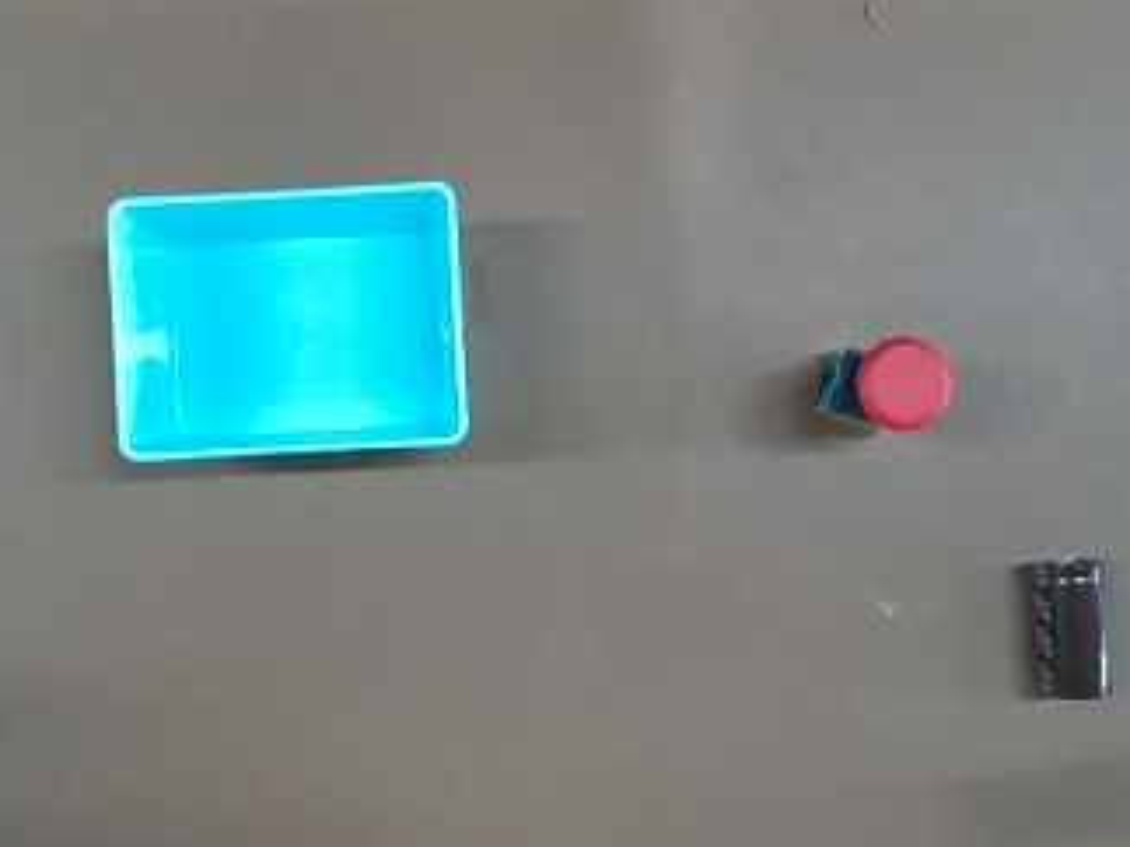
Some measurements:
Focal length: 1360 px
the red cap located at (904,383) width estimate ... 4cm
